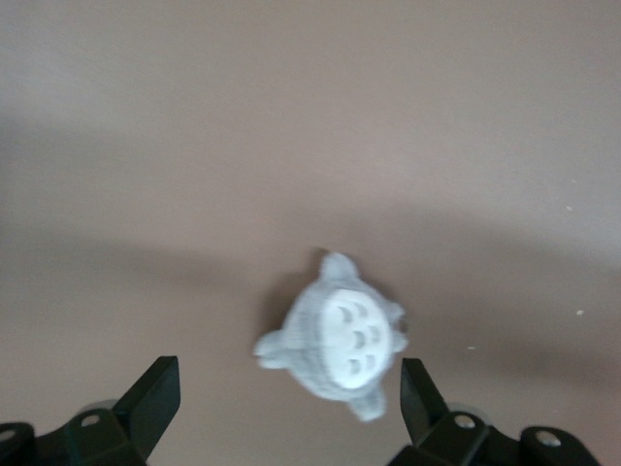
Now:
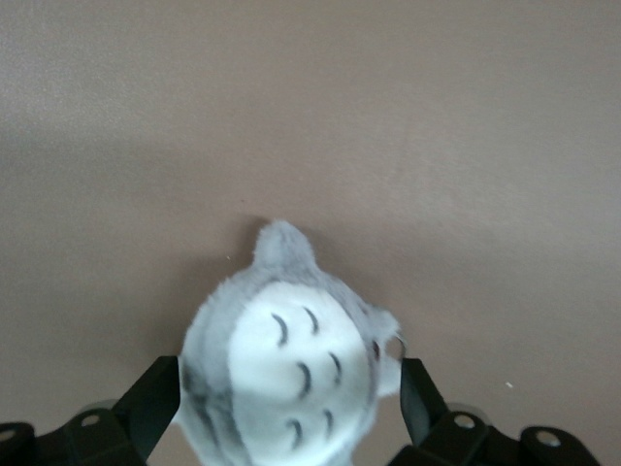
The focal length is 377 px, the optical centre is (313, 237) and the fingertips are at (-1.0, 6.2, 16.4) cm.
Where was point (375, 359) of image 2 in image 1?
[393, 329]
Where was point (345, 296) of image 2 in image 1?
[375, 295]
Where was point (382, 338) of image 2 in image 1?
[392, 318]
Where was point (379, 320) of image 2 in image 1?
[391, 308]
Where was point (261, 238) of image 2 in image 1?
[325, 262]
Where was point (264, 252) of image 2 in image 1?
[329, 272]
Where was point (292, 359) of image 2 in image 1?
[353, 329]
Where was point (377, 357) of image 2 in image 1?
[391, 328]
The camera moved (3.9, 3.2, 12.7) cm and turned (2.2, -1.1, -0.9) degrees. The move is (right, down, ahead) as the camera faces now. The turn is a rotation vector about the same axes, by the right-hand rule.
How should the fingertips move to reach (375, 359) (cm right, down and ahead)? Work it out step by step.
Same point in image 1: (393, 329)
Lens distortion: small
Corrected for the turn = (393, 329) rotated by (-2.2, 1.1, 0.9) degrees = (400, 346)
Shift in x = 400 − 375 = 25 px
Pixels from centre = 400 − 313 = 87 px
Depth = (focal length × move right − pixels from centre × move ahead) ÷ shift = (377 × 3.9 − 87 × 12.7) ÷ 25 = (1470.3 − 1104.9) ÷ 25 = 365.4 ÷ 25 = 14.6 cm
Right of the camera = (x − centre x) × depth ÷ focal length = (375 − 313) × 14.6 ÷ 377 = 2.4 cm
Down from the camera = (y − centre y) × depth ÷ focal length = (359 − 237) × 14.6 ÷ 377 = 4.7 cm
Offset = (right, down, depth) − fingertips = (2.4, 4.7, 14.6) − (-1.0, 6.2, 16.4) = (3.4, -1.5, -1.8) cm
Between the fingers? maybe
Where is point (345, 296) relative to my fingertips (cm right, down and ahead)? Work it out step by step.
Same point in image 1: (375, 295)
Lens distortion: small
Corrected for the turn = (375, 295) rotated by (-2.2, 1.1, 0.9) degrees = (382, 311)
Shift in x = 382 − 345 = 37 px
Pixels from centre = 382 − 313 = 69 px
Depth = (focal length × move right − pixels from centre × move ahead) ÷ shift = (377 × 3.9 − 69 × 12.7) ÷ 37 = (1470.3 − 876.3) ÷ 37 = 594 ÷ 37 = 16.1 cm
Right of the camera = (x − centre x) × depth ÷ focal length = (345 − 313) × 16.1 ÷ 377 = 1.4 cm
Down from the camera = (y − centre y) × depth ÷ focal length = (296 − 237) × 16.1 ÷ 377 = 2.5 cm
Offset = (right, down, depth) − fingertips = (1.4, 2.5, 16.1) − (-1.0, 6.2, 16.4) = (2.4, -3.7, -0.3) cm
Between the fingers? no
